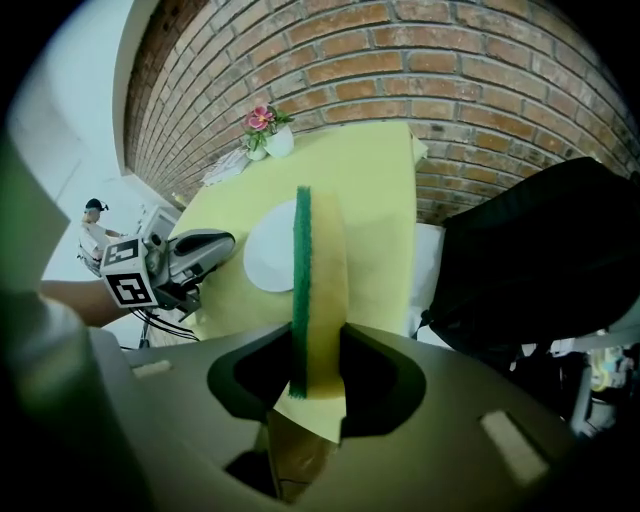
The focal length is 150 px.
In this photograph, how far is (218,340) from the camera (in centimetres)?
5.8

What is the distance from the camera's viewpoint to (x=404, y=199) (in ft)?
0.626

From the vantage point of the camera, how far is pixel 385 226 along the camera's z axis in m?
0.184

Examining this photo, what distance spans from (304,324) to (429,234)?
1.877 ft

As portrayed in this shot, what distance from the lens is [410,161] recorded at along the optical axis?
21.9cm

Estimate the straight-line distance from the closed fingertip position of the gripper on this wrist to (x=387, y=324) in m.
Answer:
0.083

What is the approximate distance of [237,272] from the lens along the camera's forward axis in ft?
0.778

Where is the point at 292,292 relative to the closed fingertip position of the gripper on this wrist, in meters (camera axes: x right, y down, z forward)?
(-0.028, -0.001, 0.080)

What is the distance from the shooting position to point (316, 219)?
0.350 ft

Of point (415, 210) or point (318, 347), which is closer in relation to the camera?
point (318, 347)

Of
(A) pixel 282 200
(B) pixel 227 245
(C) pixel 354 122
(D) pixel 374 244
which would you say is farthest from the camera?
(C) pixel 354 122

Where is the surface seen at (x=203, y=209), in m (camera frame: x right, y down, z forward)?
(-0.395, -0.144, 0.430)

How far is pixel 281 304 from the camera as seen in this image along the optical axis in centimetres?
18.5

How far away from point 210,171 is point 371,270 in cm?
73.5

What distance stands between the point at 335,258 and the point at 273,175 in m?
0.337

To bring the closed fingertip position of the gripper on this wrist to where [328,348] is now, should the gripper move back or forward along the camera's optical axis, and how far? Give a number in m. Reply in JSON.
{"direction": "back", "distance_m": 0.022}

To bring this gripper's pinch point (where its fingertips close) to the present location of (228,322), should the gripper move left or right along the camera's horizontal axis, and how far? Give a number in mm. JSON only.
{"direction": "left", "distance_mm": 133}

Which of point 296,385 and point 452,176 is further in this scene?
point 452,176

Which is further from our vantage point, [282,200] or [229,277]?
[282,200]

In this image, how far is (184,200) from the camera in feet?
3.373

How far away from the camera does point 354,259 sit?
7.05 inches

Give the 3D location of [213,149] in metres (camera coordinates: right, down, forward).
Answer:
(-0.535, -0.516, 0.581)

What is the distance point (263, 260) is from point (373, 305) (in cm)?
16.4

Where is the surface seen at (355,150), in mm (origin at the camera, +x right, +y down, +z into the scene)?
(76, -216, 282)

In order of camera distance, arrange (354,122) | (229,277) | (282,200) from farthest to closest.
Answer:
(354,122), (282,200), (229,277)

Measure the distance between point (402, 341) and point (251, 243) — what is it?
24.3 centimetres

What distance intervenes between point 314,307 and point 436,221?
719 millimetres
